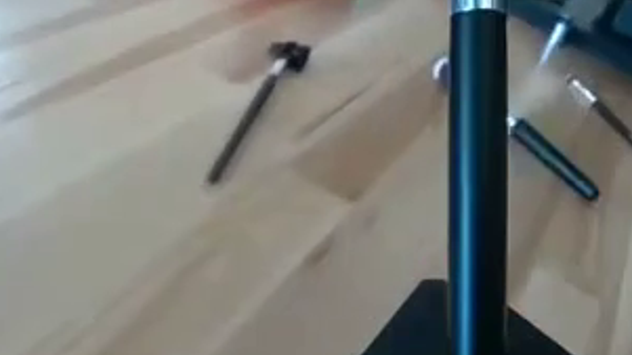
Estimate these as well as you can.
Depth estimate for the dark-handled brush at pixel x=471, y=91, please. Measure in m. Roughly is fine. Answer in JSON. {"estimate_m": 0.08}
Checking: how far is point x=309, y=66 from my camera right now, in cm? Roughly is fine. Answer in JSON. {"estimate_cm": 42}
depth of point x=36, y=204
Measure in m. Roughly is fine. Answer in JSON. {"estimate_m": 0.27}
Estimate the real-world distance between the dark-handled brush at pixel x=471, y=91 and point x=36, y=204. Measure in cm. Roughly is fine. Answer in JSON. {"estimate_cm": 23}
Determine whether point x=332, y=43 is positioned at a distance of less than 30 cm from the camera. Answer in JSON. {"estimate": false}
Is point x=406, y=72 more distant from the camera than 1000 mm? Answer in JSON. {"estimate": false}
